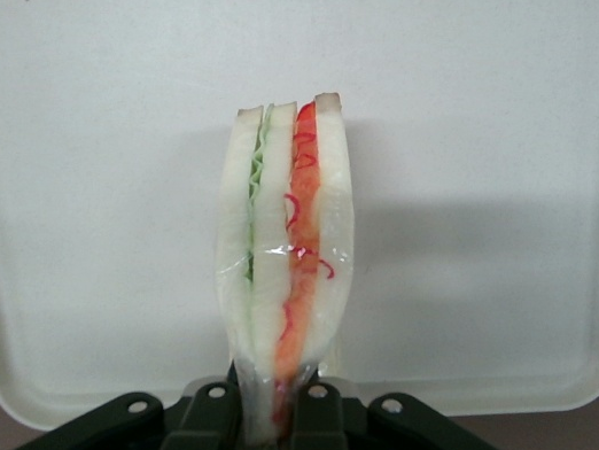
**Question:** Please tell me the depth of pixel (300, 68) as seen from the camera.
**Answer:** Approximately 240 millimeters

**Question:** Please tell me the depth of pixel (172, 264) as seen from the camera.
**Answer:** Approximately 268 millimeters

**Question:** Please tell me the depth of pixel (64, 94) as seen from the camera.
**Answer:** Approximately 248 millimeters

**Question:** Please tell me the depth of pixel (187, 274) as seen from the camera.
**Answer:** Approximately 269 millimeters

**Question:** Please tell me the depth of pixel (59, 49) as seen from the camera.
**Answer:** Approximately 243 millimeters

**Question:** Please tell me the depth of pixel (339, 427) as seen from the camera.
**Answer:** Approximately 101 millimeters

